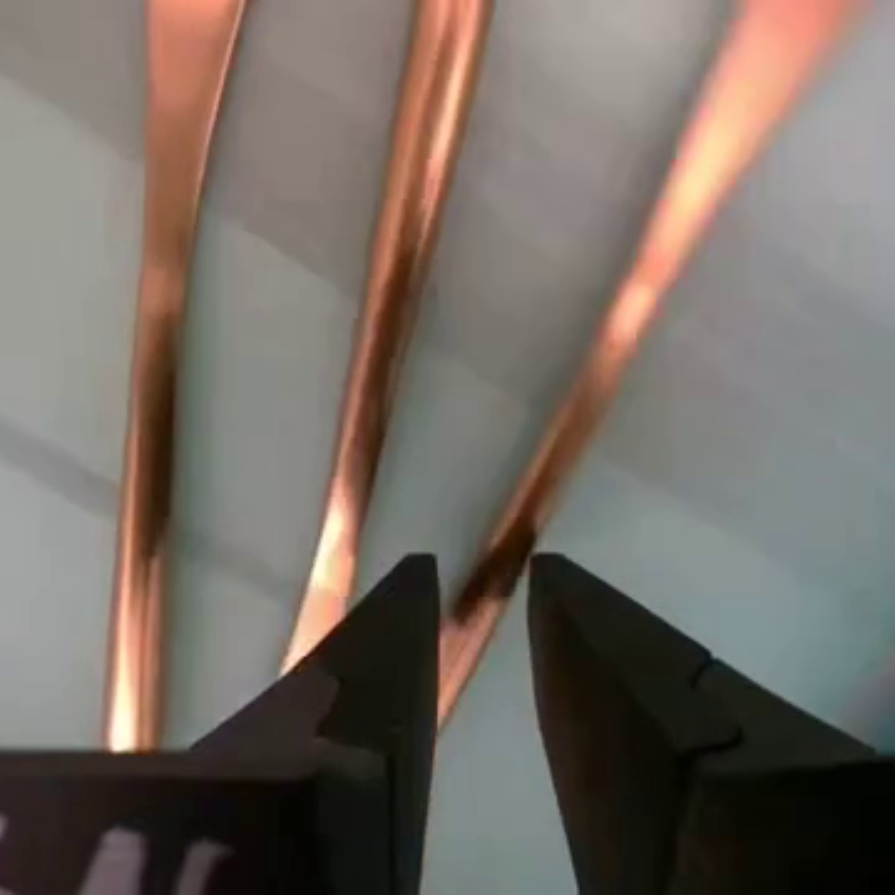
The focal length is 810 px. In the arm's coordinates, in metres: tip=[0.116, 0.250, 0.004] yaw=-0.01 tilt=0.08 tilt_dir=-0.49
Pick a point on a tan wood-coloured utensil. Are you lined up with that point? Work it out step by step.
Tan wood-coloured utensil: pixel (764, 73)
Going straight down, the gripper lands at: (476, 551)
Error right in the picture ≈ 0.033 m
Error up in the picture ≈ 0.064 m
Picture right, in the arm's axes = (cos(yaw), sin(yaw)) = (cos(-0.01), sin(-0.01)) = (1.000, -0.010)
Picture up, in the arm's axes = (-sin(yaw), cos(yaw)) = (0.010, 1.000)
Move = error right × picture right + error up × picture up = 0.033 × (1.000, -0.010) + 0.064 × (0.010, 1.000) = (0.034, 0.064) m
Goal = tip + move = (0.116, 0.250) + (0.034, 0.064) = (0.150, 0.314) m
Distance to move = √(0.034² + 0.064²) = 0.072 m
Lined up (within 0.02 m)? 0.072 ≥ 0.02, so no
